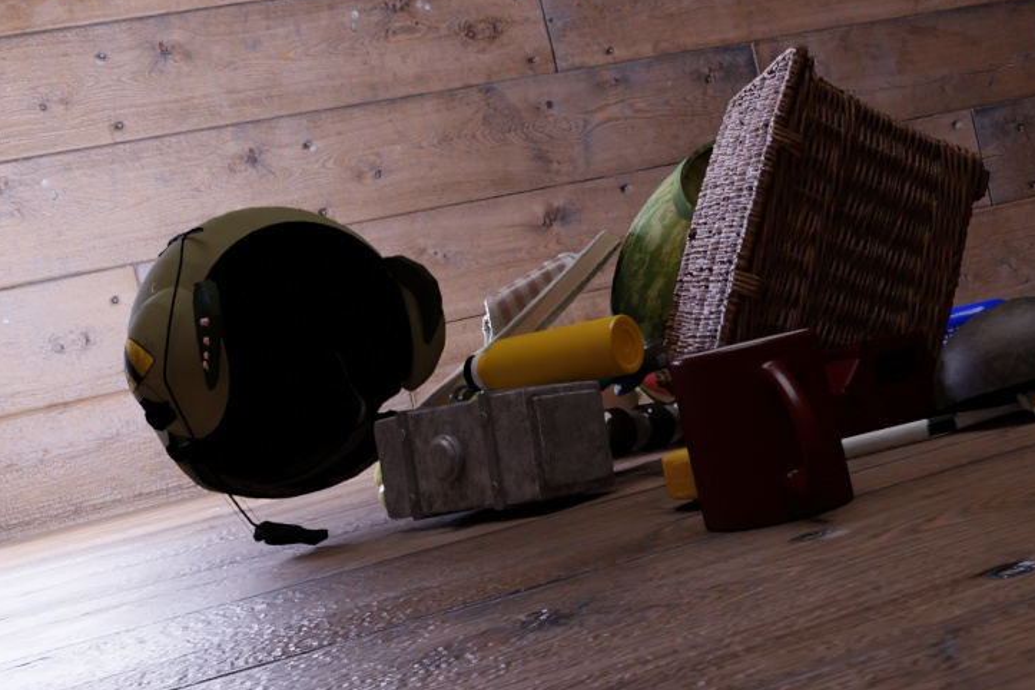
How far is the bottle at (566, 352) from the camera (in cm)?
96.9
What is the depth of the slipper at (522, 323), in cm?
114.2
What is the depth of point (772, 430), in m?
0.580
